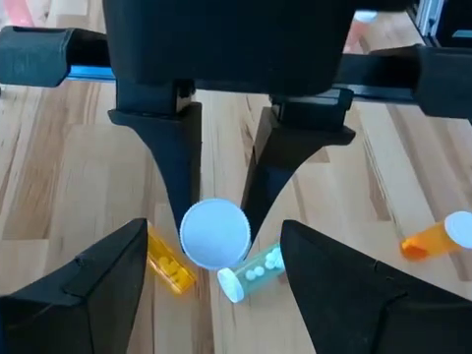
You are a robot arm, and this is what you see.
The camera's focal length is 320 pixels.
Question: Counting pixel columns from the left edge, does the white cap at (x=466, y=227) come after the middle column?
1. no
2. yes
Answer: 2

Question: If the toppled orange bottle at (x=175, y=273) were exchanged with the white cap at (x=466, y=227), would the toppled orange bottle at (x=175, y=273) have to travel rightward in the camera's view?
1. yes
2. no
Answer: 1

